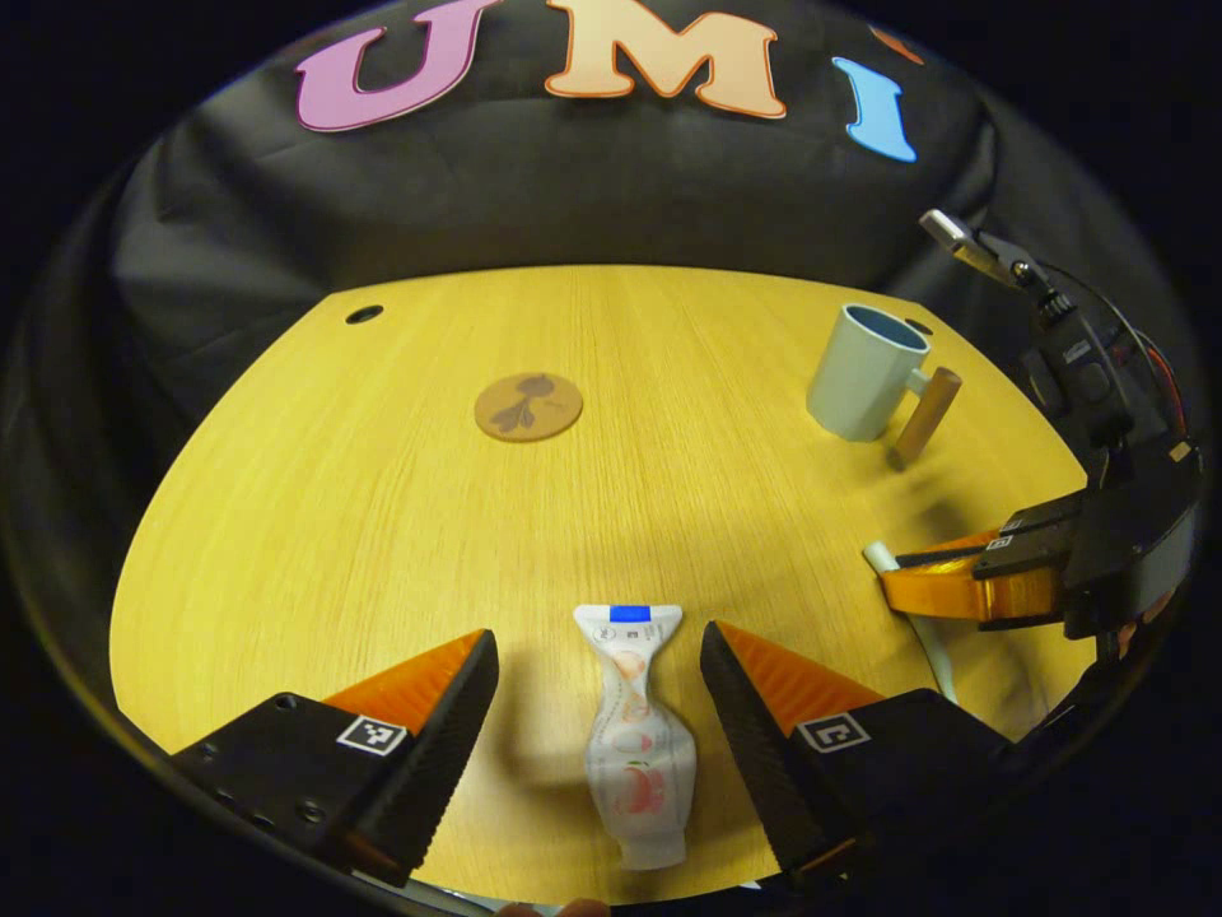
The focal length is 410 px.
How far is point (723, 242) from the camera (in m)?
0.51
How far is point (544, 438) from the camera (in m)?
0.26
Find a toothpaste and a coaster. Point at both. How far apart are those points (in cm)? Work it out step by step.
Toothpaste: at (637, 738), depth ≈ 12.1 cm
Coaster: at (528, 408), depth ≈ 28.0 cm
Gap across the image ≈ 17.5 cm
Depth gap = 28.0 - 12.1 = 15.9 cm
Straight-line distance = √(gap across the image² + depth gap²) = √(17.5² + 15.9²) = 23.6 cm
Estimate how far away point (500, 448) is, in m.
0.25
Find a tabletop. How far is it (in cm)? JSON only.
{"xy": [677, 383], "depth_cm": 30.9}
